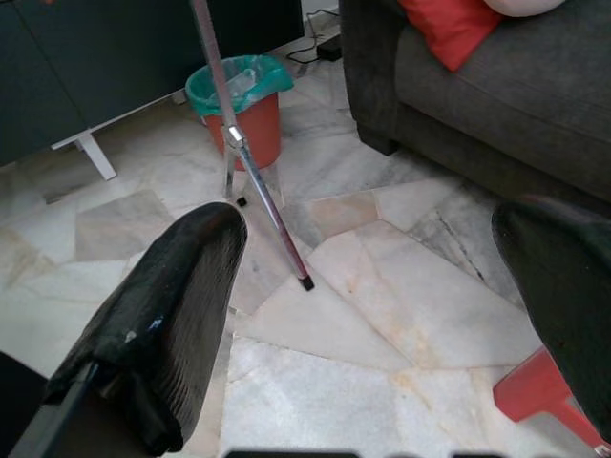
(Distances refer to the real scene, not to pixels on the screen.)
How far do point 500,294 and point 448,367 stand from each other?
21.5cm

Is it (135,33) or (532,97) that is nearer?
(532,97)

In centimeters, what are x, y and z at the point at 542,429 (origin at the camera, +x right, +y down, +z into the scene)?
(40.2, 35.3, 66.3)

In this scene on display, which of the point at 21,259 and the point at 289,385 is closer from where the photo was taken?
the point at 289,385

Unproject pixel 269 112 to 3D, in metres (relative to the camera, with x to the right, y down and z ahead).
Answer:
(-0.104, -0.306, 1.053)

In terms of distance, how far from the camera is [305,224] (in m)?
1.019

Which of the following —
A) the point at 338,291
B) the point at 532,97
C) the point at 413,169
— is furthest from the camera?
the point at 413,169

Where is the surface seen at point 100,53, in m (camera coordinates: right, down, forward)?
(-0.514, -0.422, 0.953)

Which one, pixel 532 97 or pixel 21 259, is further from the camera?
pixel 21 259

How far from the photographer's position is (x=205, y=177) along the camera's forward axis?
1.184m

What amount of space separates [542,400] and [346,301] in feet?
1.302

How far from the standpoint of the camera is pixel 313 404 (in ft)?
2.367

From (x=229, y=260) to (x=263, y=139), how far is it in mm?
1039

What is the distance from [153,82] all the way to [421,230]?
0.833 m

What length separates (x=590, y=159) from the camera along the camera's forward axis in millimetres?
682

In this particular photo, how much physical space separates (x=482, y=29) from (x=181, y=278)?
0.834m

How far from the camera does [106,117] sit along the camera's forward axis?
3.440ft

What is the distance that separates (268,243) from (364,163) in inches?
15.48

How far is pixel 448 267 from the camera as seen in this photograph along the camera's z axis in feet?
2.930

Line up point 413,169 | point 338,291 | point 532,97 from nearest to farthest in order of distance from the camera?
point 532,97, point 338,291, point 413,169

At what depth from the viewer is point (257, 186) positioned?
806mm

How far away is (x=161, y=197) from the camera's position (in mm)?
1144

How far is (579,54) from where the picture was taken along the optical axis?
0.656 meters
